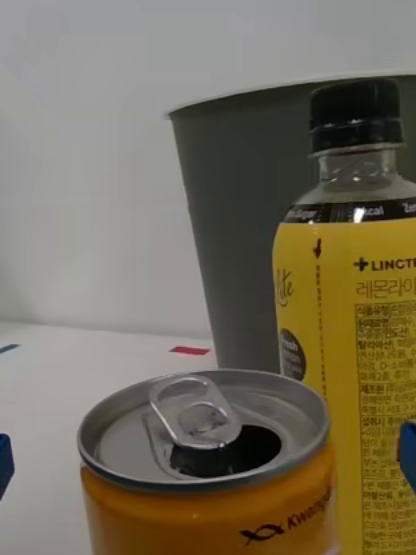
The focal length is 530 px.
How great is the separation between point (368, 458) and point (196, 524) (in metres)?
0.105

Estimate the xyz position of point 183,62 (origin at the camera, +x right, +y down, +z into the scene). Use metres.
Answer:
(-0.026, -0.224, 0.549)

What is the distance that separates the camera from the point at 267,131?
299mm

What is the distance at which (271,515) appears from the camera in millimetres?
86

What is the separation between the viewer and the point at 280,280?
0.592ft

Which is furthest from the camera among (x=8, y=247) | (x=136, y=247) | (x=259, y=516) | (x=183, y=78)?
(x=8, y=247)

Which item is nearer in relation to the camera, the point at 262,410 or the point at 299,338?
the point at 262,410

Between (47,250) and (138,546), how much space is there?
2.208 ft

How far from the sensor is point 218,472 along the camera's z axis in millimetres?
93

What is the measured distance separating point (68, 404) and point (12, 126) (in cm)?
42.0

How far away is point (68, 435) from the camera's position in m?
0.402

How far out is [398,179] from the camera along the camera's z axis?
17.6 centimetres

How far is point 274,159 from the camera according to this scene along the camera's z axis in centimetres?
30.5

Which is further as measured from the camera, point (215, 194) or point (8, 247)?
point (8, 247)

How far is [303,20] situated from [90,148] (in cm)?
29.4

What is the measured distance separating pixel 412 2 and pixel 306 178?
0.237 metres

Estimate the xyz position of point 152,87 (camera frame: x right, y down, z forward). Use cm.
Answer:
(-6.1, -20.8, 57.6)

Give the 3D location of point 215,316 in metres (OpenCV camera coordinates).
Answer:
(0.005, 0.030, 0.395)

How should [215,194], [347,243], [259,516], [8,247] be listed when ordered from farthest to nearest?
[8,247], [215,194], [347,243], [259,516]

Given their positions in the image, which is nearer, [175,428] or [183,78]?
[175,428]

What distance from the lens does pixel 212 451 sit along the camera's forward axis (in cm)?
9.9

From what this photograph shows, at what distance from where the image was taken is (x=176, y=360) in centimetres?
55.1

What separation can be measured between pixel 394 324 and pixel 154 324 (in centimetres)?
51.3
